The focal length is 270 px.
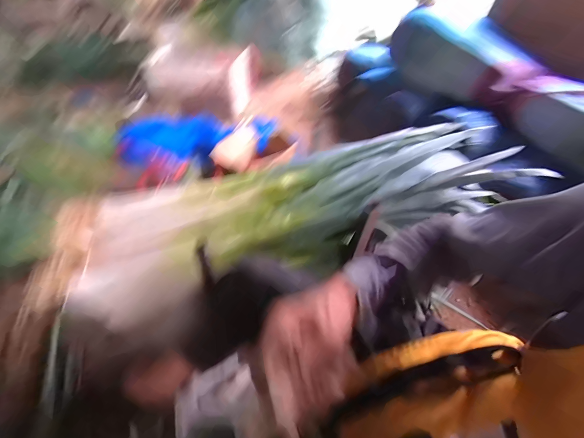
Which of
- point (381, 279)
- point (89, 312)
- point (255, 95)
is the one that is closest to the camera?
point (381, 279)

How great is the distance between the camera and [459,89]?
45.64 inches

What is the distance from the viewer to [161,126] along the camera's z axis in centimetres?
122.7

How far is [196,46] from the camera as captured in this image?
6.701 ft

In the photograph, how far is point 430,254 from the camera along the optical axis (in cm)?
34.8

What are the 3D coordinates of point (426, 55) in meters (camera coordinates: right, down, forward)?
(0.625, -0.761, 1.260)

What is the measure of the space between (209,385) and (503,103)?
4.600 feet

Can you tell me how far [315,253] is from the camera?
0.59 m

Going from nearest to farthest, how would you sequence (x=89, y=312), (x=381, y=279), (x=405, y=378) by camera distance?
(x=381, y=279), (x=405, y=378), (x=89, y=312)

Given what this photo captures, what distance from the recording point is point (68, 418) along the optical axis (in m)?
0.66

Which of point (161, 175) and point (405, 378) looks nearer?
point (405, 378)

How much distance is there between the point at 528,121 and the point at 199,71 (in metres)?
1.67

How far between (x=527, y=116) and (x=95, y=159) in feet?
5.39

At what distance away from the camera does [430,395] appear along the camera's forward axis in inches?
14.65

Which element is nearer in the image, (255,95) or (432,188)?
(432,188)

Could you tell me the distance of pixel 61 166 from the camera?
40.19 inches

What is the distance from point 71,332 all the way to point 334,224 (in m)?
0.81

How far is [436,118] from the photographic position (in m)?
1.14

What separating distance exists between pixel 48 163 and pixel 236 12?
4.746 ft

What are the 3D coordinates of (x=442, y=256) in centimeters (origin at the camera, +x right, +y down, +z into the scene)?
(19.6, 4.9, 35.2)

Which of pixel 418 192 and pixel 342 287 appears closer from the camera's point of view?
pixel 342 287

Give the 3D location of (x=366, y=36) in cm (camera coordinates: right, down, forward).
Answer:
(66.4, -162.9, 240.7)

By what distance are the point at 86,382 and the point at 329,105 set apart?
1.85m
